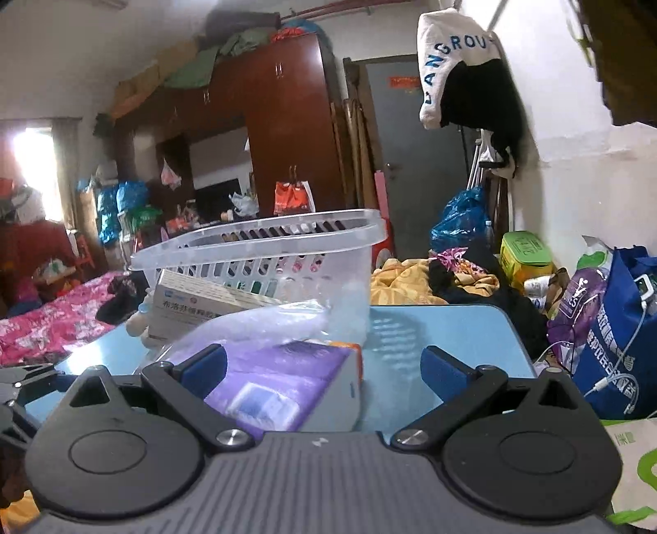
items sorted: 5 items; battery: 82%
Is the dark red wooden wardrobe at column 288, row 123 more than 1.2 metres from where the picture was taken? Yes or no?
Yes

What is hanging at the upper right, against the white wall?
A black and white garment

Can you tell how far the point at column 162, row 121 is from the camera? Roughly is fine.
~2.6 metres

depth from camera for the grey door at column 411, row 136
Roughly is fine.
~2.4 metres

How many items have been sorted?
5 items have been sorted.

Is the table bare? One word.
No

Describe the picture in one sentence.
A cluttered room with a plastic basket and packages on a light blue table, a dark red wardrobe behind, and black gripper parts in the foreground.

